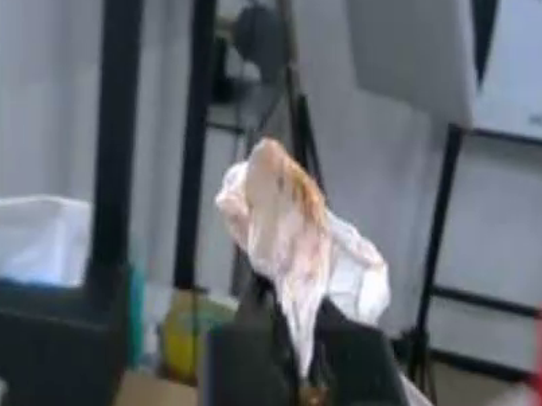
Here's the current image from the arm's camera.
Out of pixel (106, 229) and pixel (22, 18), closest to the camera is pixel (22, 18).
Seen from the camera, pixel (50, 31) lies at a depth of 0.781 meters.
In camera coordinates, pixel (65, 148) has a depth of 0.850 meters.
